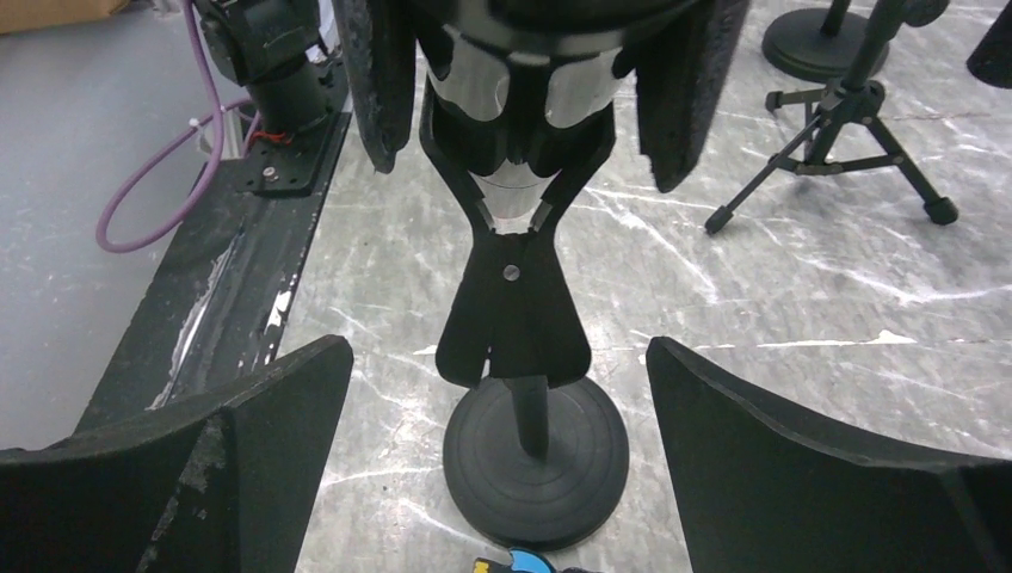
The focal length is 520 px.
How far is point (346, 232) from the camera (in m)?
0.430
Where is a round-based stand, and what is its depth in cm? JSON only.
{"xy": [536, 501], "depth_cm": 28.5}
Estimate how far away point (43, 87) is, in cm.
59.2
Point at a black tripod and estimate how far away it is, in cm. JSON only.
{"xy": [852, 98], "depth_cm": 34.8}
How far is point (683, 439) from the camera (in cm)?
11.9
